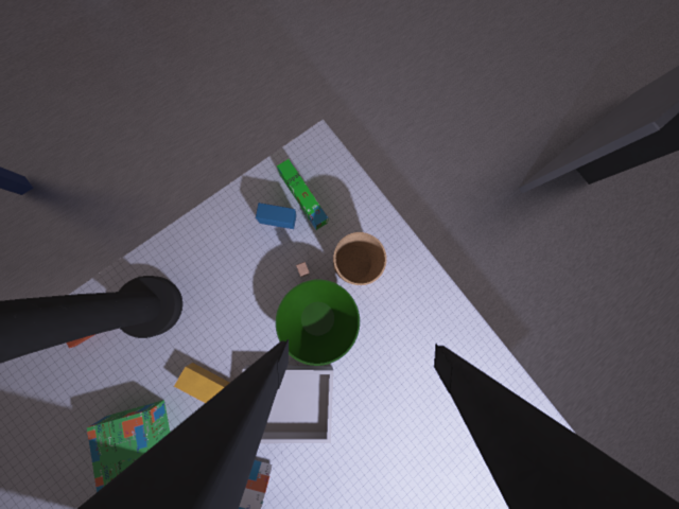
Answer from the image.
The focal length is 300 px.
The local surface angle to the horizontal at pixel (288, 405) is 0°.
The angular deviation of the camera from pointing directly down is 8°.
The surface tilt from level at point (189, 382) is 0°.
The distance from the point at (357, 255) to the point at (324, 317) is 11 cm.
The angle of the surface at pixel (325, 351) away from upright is 33°.
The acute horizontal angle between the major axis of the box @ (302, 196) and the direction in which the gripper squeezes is 55°.
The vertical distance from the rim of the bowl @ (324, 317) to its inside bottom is 5 cm.
